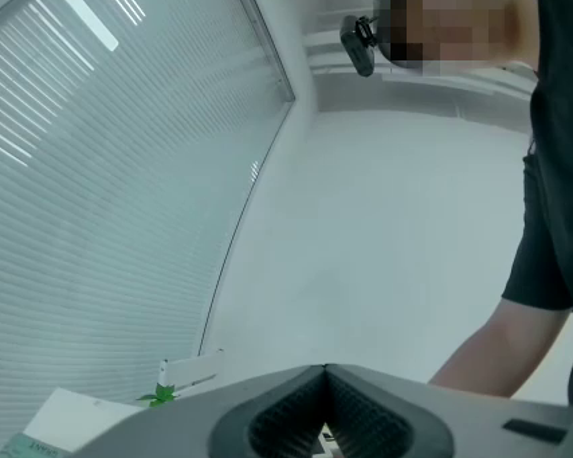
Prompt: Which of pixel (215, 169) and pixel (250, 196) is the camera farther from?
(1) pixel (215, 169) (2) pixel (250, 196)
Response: 2

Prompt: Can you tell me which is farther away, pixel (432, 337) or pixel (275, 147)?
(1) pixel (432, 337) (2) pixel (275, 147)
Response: 2

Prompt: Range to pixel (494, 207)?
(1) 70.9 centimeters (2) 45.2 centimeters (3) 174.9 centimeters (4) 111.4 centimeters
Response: 1

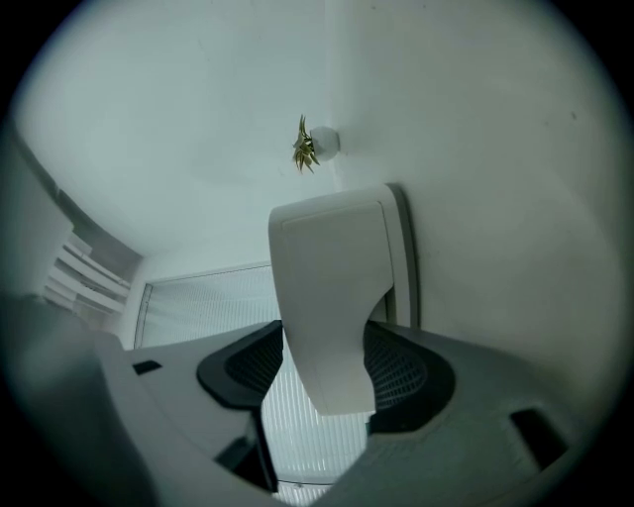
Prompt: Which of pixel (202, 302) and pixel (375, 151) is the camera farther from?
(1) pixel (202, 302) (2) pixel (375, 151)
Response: 1

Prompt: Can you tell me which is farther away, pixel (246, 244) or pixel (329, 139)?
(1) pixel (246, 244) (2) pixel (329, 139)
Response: 1

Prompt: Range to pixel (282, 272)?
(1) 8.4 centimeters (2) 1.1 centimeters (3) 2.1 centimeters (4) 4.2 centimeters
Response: 1

